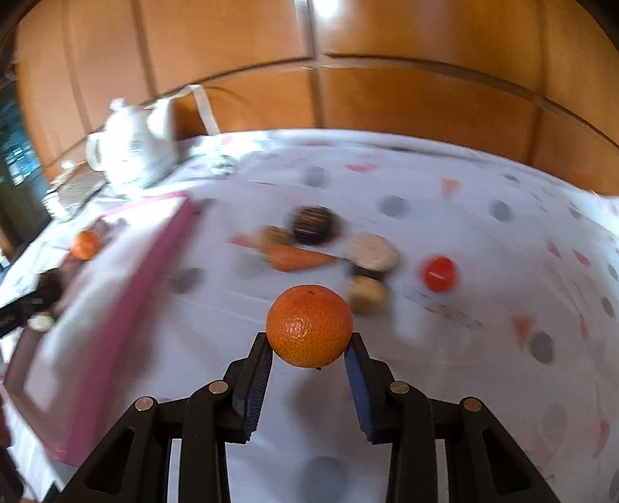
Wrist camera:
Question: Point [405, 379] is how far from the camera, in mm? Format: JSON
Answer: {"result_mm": 131}

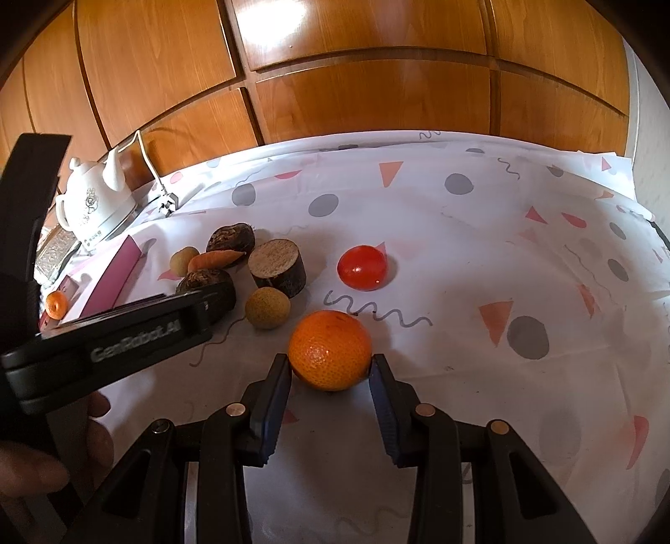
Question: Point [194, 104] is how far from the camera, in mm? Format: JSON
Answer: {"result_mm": 311}

